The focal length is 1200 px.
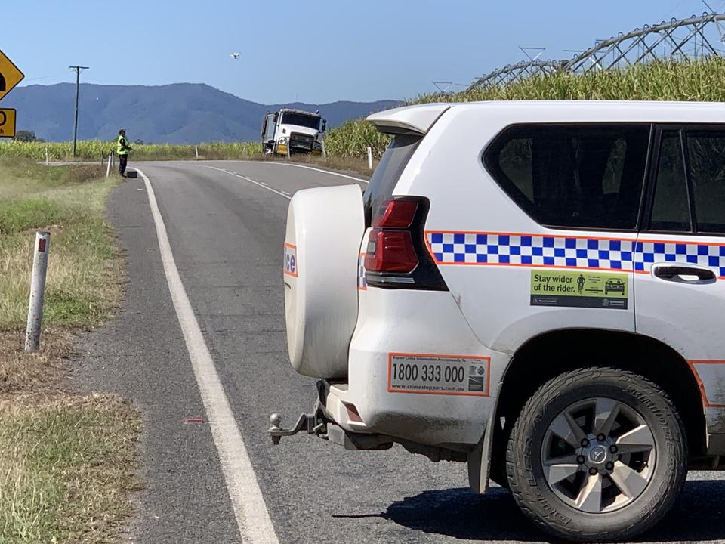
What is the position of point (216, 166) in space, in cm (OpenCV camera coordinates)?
(-632, -456, 5188)

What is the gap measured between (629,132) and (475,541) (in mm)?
1910

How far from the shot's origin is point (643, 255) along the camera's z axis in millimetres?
5045

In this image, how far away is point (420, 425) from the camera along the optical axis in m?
5.08

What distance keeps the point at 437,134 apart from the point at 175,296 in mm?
8569

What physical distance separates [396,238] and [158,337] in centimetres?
613

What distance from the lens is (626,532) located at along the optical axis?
519 centimetres

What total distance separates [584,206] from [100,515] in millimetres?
2600

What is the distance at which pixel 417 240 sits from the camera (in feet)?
16.4

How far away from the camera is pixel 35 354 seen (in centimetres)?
960

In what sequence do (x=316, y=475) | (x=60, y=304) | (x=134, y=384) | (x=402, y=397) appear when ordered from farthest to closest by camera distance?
(x=60, y=304) → (x=134, y=384) → (x=316, y=475) → (x=402, y=397)

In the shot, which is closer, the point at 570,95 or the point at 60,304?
the point at 60,304

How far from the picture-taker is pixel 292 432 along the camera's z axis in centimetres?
568

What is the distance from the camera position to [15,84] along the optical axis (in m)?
19.4

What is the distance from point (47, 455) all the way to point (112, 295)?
22.7 feet

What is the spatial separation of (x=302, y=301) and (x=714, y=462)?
1980mm

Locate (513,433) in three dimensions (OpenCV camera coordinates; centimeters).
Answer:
(65, 69, 514)

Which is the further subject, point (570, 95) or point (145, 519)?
point (570, 95)

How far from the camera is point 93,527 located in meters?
5.35

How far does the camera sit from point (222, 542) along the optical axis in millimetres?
5242

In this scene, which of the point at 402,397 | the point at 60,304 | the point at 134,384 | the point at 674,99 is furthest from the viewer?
the point at 674,99

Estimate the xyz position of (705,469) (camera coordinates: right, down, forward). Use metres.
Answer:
(1.54, 0.88, 5.41)

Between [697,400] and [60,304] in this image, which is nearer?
[697,400]
